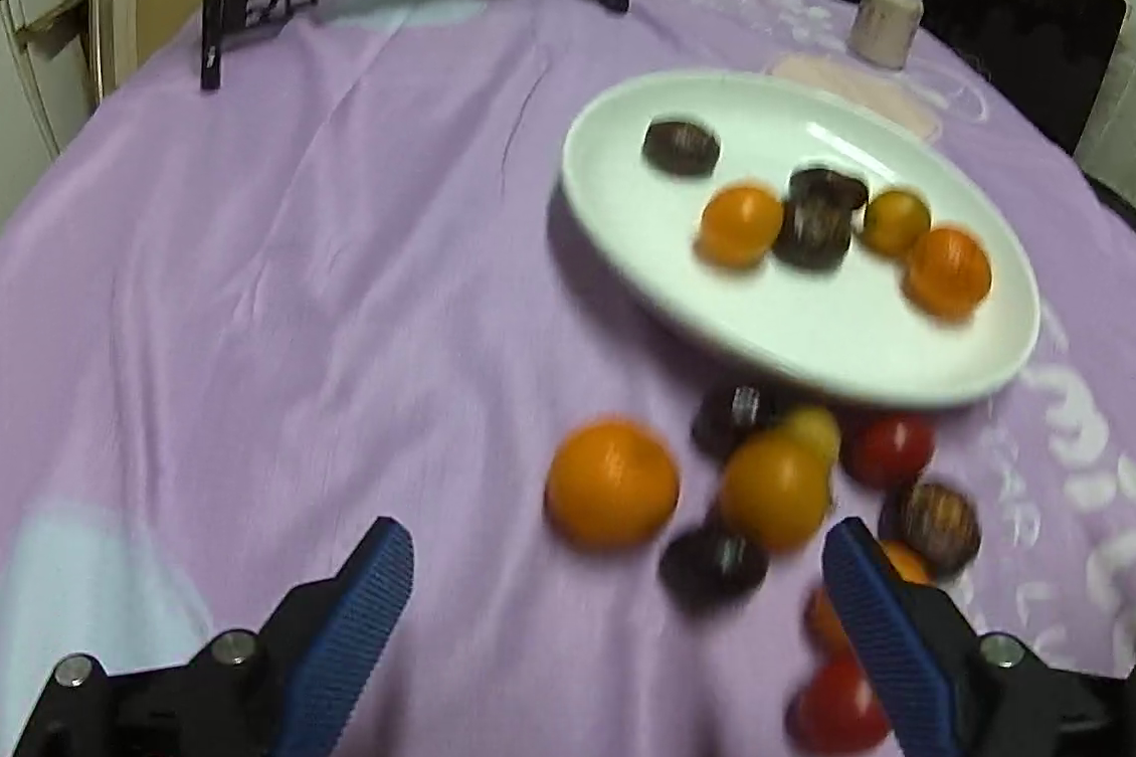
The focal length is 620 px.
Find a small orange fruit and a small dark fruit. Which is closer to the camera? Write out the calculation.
Small orange fruit: at (612, 489), depth ≈ 17.3 cm
Small dark fruit: at (685, 148), depth ≈ 30.8 cm
Comparison: 17.3 < 30.8
Closer: small orange fruit
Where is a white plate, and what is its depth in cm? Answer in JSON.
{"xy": [841, 334], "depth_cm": 26.2}
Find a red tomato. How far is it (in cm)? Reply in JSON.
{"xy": [841, 715], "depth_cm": 14.1}
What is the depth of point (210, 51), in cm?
36.1
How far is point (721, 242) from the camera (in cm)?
26.8
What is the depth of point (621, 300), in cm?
26.4
